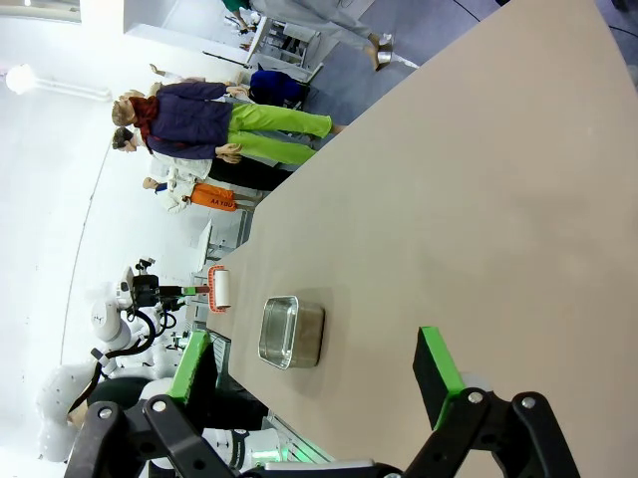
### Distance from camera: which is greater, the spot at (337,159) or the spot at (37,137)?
The spot at (37,137)

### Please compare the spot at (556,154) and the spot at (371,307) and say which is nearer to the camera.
The spot at (556,154)

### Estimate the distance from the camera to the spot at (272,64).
409.1 cm

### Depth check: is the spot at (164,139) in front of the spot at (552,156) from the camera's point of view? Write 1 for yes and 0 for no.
0

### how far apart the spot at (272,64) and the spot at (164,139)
252.9 cm

